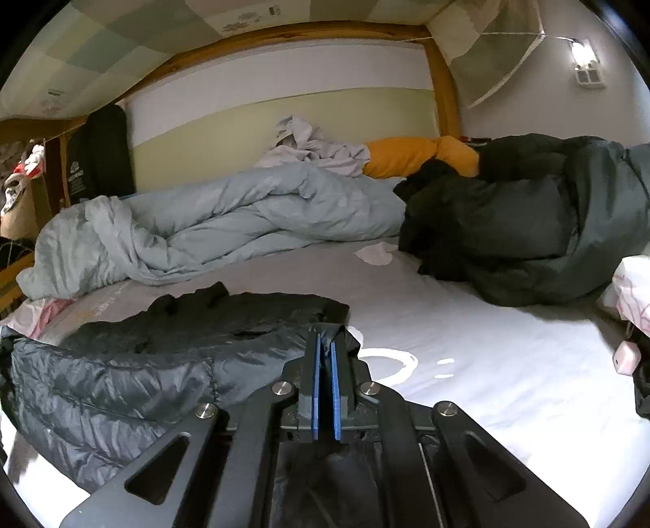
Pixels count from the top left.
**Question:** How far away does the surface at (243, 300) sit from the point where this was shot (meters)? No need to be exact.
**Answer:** Around 0.38 m.

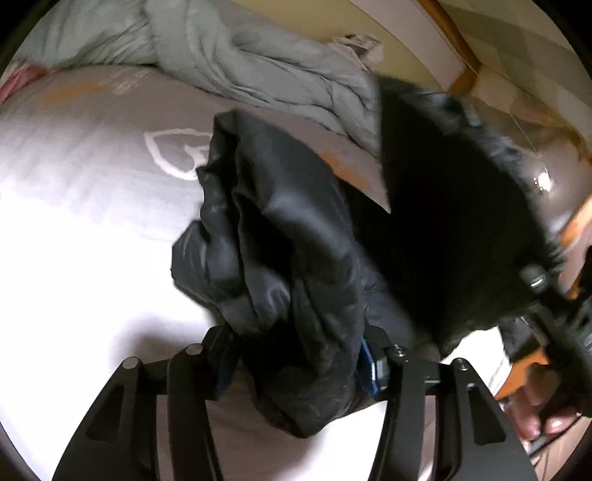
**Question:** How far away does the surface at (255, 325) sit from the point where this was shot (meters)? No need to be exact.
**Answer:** Around 0.09 m.

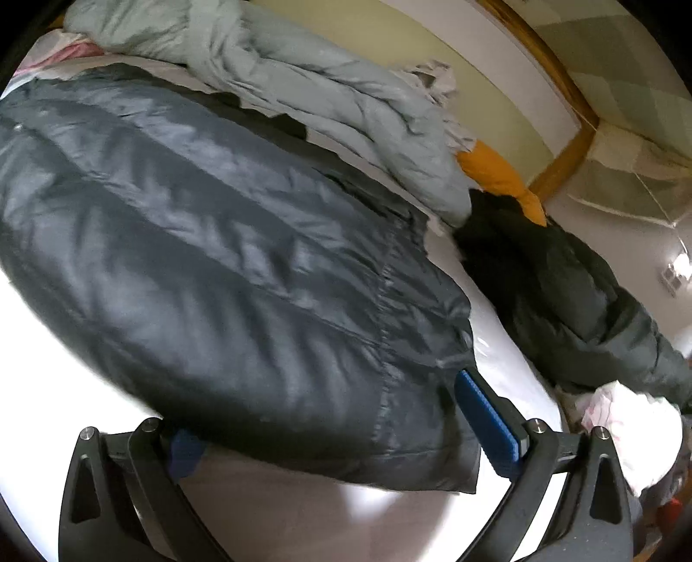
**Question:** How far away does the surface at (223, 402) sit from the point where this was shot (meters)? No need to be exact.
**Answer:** Around 0.06 m.

